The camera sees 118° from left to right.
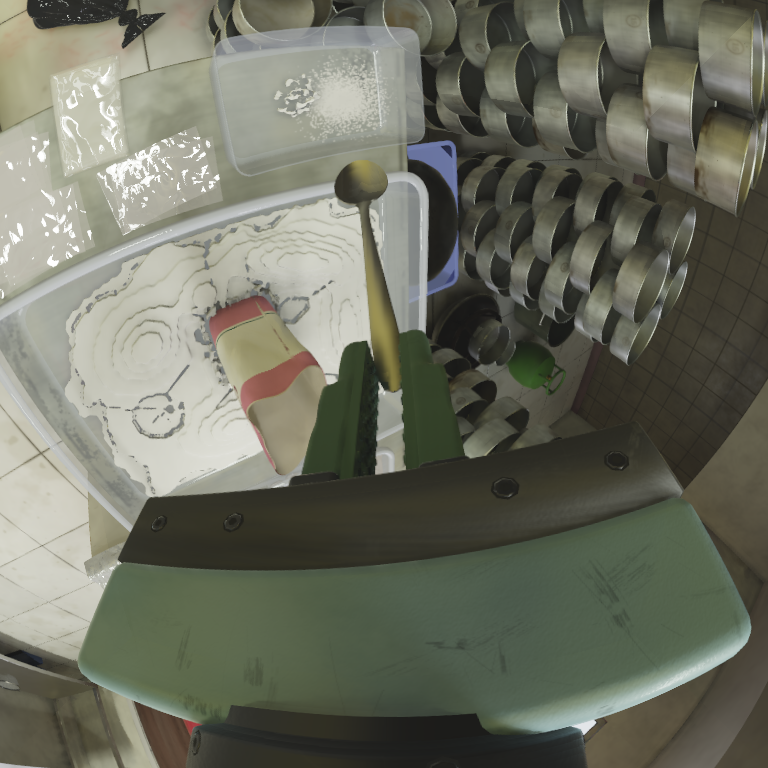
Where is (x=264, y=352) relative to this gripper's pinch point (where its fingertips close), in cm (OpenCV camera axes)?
(-9.3, -1.3, 12.2)

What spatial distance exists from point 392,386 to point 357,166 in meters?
0.15

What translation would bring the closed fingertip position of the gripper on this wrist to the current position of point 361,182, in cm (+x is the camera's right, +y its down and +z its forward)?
(-1.6, -11.2, 5.2)

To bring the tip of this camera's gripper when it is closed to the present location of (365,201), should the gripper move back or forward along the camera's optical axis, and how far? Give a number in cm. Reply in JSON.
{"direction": "forward", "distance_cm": 3.3}

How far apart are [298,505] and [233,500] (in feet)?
0.05

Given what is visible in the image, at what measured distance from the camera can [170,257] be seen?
27.5 cm

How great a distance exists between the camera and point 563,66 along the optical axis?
1.135 ft

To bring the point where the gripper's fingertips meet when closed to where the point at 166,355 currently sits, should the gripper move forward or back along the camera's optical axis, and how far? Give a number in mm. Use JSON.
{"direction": "forward", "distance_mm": 164}

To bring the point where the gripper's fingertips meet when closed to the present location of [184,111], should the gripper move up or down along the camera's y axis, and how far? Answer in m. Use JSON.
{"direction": "up", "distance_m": 0.208}

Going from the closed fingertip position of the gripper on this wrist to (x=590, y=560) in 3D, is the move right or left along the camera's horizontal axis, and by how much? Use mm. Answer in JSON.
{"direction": "right", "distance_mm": 26}

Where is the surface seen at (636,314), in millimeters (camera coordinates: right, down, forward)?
(619, -170, 757)

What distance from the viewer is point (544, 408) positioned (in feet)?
9.60

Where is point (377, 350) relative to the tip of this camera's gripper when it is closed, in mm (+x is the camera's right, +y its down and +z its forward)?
(-5, -3, 1)

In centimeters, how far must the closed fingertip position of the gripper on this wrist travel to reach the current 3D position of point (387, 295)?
2.8

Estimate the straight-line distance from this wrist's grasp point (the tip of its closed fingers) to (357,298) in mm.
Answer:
272

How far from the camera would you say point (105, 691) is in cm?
160.1

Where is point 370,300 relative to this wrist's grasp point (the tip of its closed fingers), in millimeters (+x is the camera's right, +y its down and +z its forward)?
(-8, -25, 6)

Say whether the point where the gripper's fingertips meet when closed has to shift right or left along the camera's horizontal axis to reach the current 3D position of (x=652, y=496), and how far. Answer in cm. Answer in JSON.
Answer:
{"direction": "right", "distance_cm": 4.1}

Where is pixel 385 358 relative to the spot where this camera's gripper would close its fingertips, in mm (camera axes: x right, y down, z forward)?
(-1, 1, -1)
